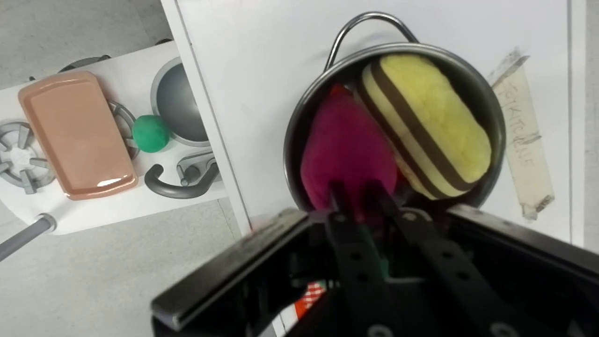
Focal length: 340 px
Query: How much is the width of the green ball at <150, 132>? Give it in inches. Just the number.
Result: 2.3
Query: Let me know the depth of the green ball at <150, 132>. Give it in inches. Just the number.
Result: 23.4
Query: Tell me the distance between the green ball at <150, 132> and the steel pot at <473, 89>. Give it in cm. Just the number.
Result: 54.1
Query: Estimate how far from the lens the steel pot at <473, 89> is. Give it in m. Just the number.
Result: 0.178
